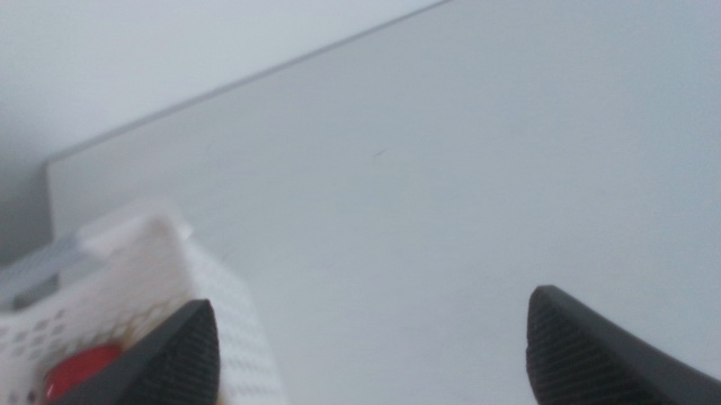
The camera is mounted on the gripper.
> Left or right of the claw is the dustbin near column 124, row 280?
Left, I think.
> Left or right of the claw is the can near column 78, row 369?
Left, I think.
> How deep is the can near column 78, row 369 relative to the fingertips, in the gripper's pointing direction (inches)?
About 7.7 in, forward only.
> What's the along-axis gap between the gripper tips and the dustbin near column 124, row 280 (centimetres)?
18.1 cm from the fingertips.
